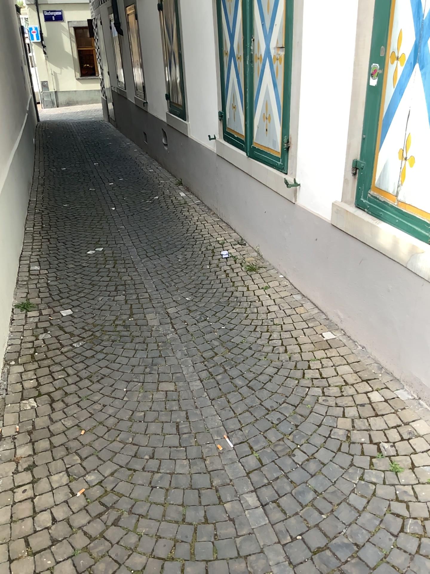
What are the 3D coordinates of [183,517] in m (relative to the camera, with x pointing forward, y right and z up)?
(1.90, -0.12, -0.95)

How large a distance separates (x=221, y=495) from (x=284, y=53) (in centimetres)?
271

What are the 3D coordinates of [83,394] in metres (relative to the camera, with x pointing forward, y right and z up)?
(2.58, -0.71, -0.62)

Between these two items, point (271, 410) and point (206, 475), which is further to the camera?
point (271, 410)

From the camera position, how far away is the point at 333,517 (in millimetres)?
1883

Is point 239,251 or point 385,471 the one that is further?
point 239,251

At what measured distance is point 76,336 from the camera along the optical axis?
315 cm

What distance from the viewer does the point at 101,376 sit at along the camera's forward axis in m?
2.74

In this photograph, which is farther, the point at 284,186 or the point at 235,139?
the point at 235,139

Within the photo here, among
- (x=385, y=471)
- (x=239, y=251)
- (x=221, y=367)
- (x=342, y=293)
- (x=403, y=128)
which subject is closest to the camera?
(x=385, y=471)

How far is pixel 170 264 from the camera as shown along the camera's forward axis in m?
4.26

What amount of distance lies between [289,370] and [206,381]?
0.48 m

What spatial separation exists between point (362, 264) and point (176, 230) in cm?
260

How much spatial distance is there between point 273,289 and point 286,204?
0.65 metres

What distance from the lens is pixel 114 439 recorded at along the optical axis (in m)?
2.28

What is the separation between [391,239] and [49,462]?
1.96 m

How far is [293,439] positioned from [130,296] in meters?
1.91

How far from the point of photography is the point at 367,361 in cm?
274

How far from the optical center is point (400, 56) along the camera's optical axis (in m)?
2.15

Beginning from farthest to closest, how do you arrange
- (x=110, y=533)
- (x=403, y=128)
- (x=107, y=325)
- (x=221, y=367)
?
(x=107, y=325) → (x=221, y=367) → (x=403, y=128) → (x=110, y=533)

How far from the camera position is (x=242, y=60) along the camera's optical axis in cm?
393

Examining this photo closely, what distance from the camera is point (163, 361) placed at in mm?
2918

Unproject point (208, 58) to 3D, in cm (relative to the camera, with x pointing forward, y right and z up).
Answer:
(477, -6, 223)
